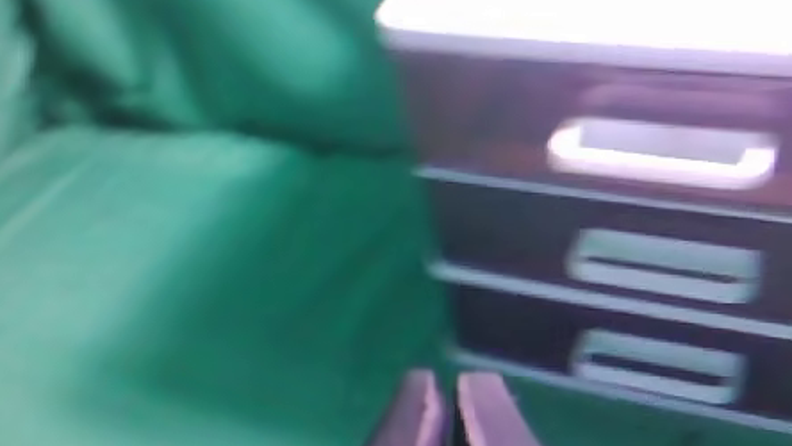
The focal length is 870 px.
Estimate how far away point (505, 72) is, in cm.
46.8
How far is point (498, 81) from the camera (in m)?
0.47
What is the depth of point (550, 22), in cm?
47.4
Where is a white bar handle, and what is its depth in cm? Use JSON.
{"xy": [660, 150], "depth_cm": 44.9}
